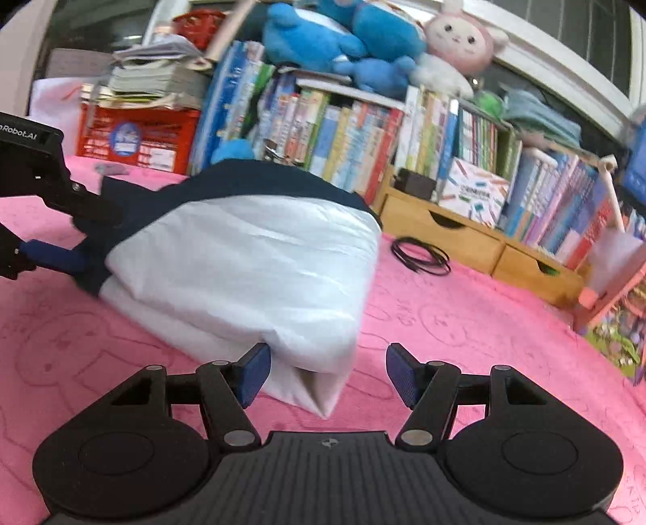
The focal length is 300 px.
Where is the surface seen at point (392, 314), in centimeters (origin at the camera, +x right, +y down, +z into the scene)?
(6.4, 3.3, 30.0)

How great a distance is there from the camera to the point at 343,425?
16.5 centimetres

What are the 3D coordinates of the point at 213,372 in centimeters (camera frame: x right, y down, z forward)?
(-3.5, 2.8, 8.5)

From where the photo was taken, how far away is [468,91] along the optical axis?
49.1 cm

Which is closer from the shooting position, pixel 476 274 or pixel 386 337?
pixel 386 337

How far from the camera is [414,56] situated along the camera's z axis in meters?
0.433

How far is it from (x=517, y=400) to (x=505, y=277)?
0.517 metres

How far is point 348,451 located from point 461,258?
519 mm

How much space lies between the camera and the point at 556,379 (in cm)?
27.0

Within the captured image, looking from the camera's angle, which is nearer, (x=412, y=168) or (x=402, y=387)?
(x=402, y=387)

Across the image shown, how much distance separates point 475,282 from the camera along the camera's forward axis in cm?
46.9

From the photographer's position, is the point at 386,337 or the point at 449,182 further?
the point at 449,182

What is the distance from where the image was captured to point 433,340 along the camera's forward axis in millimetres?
277

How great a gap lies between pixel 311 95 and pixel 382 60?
151 mm

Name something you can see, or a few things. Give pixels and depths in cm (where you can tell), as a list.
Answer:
- pink bunny-print blanket (464,323): 33.0 cm
- red crate (137,137): 48.0 cm
- black cable coil (422,256)
- wooden drawer box (464,234): 49.7 cm

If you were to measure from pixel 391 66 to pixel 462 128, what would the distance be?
179 mm

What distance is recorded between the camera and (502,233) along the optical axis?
492 mm

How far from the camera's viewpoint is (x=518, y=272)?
19.60 inches
